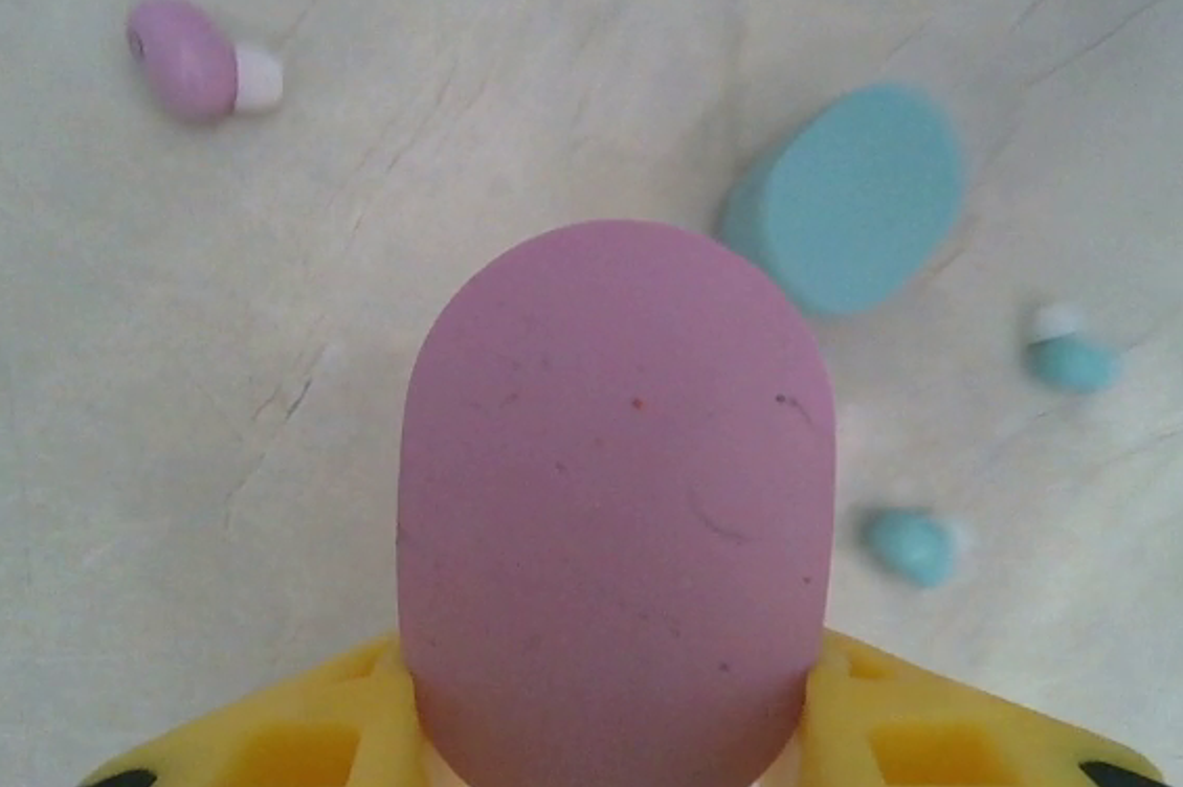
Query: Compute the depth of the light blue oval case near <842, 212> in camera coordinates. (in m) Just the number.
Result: 0.177
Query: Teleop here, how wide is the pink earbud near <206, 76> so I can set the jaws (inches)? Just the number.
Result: 0.7
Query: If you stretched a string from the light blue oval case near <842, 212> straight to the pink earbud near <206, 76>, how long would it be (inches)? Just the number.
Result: 5.0
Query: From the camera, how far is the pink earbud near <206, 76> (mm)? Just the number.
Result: 147
